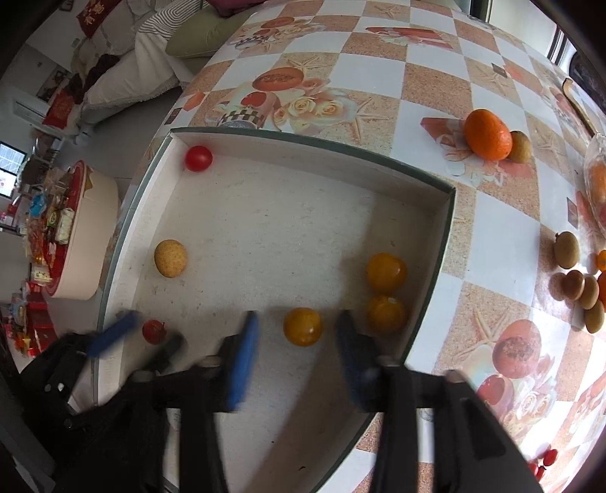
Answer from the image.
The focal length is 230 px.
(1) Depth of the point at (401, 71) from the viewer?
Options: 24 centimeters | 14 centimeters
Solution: 14 centimeters
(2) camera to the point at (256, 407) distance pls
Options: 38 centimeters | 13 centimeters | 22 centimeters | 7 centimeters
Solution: 13 centimeters
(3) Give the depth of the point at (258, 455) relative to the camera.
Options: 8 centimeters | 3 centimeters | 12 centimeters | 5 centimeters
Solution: 12 centimeters
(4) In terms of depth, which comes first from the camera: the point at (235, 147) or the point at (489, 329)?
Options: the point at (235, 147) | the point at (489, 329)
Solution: the point at (489, 329)
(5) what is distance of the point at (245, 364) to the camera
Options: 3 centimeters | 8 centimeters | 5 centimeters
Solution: 8 centimeters
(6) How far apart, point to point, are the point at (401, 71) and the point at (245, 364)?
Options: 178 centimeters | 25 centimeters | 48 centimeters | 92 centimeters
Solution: 25 centimeters
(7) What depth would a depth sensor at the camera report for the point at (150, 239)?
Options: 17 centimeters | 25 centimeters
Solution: 17 centimeters
